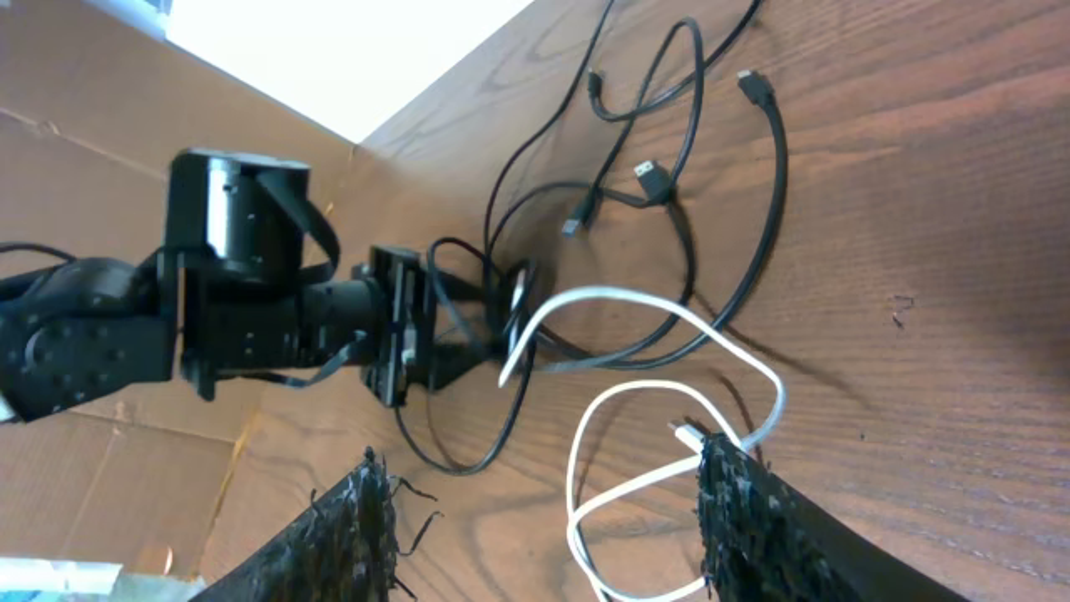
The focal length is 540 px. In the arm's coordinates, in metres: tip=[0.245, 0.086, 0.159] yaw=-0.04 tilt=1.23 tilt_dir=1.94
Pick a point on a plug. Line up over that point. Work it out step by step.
Plug: pixel (656, 181)
Where the gripper would land: (891, 590)
Gap right in the picture: about -0.054 m
Gap up in the picture: about 0.237 m
Picture right, in the arm's axes = (cos(yaw), sin(yaw)) = (cos(-0.04), sin(-0.04)) = (0.999, -0.040)
Picture up, in the arm's axes = (-sin(yaw), cos(yaw)) = (0.040, 0.999)
Move = gap right * picture right + gap up * picture up = -0.054 * (0.999, -0.040) + 0.237 * (0.040, 0.999) = (-0.044, 0.239) m
New position = tip + move = (0.245, 0.086) + (-0.044, 0.239) = (0.201, 0.325) m
Distance to move = sqrt((-0.044)^2 + 0.239^2) = 0.243 m
Lined up before moving (within 0.02 m)? 0.243 >= 0.02, so no
